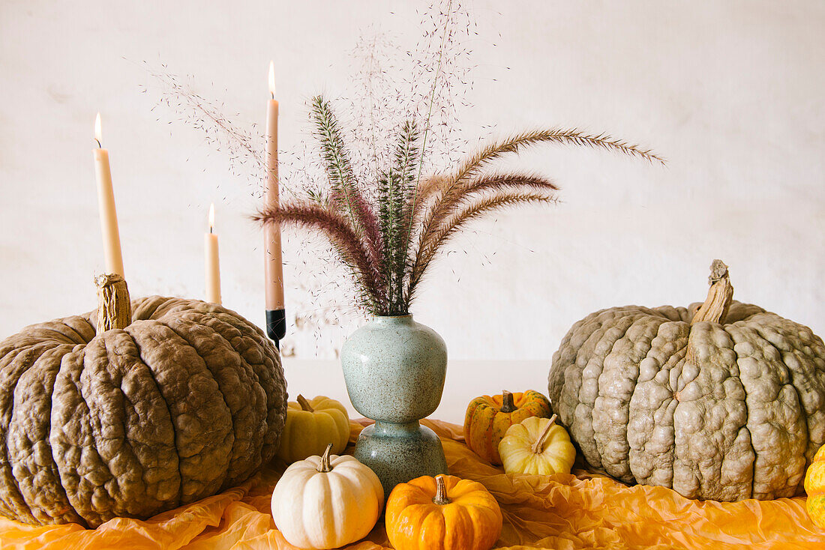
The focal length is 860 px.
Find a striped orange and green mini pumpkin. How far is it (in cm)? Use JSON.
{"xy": [499, 419], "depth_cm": 87.2}
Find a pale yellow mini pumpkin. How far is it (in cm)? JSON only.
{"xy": [537, 448], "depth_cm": 82.0}
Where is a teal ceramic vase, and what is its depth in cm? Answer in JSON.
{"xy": [397, 396], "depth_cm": 76.3}
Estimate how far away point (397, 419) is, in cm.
77.3
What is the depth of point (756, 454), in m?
0.742
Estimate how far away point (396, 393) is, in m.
0.763
